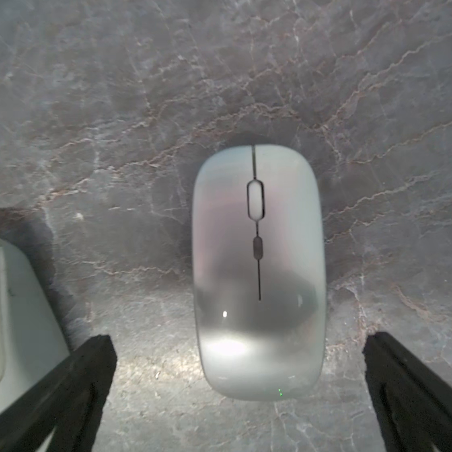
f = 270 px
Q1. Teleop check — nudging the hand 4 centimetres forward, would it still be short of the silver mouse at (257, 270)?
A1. No

